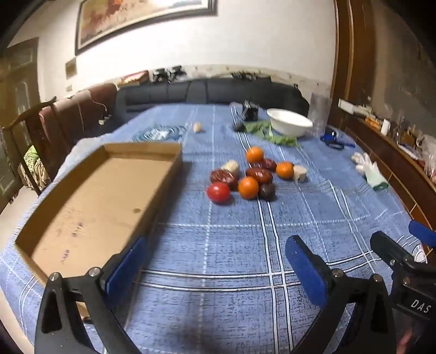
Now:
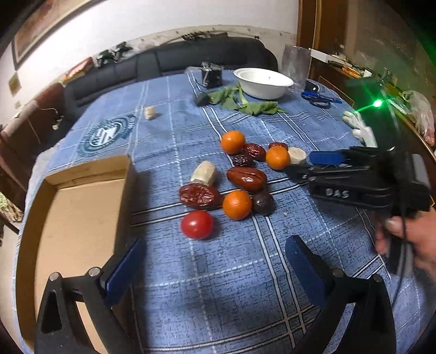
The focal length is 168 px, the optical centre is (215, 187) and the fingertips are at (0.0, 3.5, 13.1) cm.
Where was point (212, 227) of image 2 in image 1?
[228, 198]
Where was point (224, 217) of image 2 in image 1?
[238, 195]
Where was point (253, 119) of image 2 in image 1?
[274, 146]
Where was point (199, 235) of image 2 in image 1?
[217, 199]
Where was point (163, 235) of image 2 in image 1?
[191, 197]
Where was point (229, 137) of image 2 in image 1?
[252, 151]
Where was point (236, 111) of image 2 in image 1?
[263, 140]
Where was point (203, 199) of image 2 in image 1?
[226, 179]
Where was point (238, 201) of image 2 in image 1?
[249, 183]
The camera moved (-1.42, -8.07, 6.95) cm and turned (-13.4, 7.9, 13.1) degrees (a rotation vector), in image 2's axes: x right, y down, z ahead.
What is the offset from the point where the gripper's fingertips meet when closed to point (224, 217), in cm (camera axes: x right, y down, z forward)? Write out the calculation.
In image 1: (238, 195)
Lens distortion: small
Without the rotation = (238, 195) rotated by (13.4, -7.9, -13.1) degrees = (212, 153)
Parallax in y = 153 - 217 = -64 px
Pixels from centre = 153 - 187 = -34 px
Depth = (focal length * move down - pixels from centre * move ahead) / parallax = (168 * (-8.07) - (-34) * 6.95) / (-64) = (-1355.76 - (-236.3)) / (-64) = -1119.46 / (-64) = 17.5 cm
Right of the camera = (x - centre x) * depth / focal length = (224 - 215) * 17.5 / 168 = 0.9 cm
Down from the camera = (y - centre y) * depth / focal length = (217 - 187) * 17.5 / 168 = 3.1 cm
Offset = (right, down, depth) - fingertips = (0.9, 3.1, 17.5) - (0.0, 3.5, 13.1) = (0.9, -0.4, 4.4) cm
If I closed now, would that point be between the fingertips? no
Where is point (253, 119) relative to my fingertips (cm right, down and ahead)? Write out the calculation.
In image 1: (274, 146)
Lens distortion: small
Without the rotation = (274, 146) rotated by (13.4, -7.9, -13.1) degrees = (238, 93)
Parallax in y = 93 - 119 = -26 px
Pixels from centre = 93 - 187 = -94 px
Depth = (focal length * move down - pixels from centre * move ahead) / parallax = (168 * (-8.07) - (-94) * 6.95) / (-26) = (-1355.76 - (-653.3)) / (-26) = -702.46 / (-26) = 27.0 cm
Right of the camera: about 6.7 cm
Down from the camera: about -11.8 cm
Offset = (right, down, depth) - fingertips = (6.7, -11.8, 27.0) - (0.0, 3.5, 13.1) = (6.7, -15.3, 13.9) cm
If I closed now, would that point be between the fingertips? no
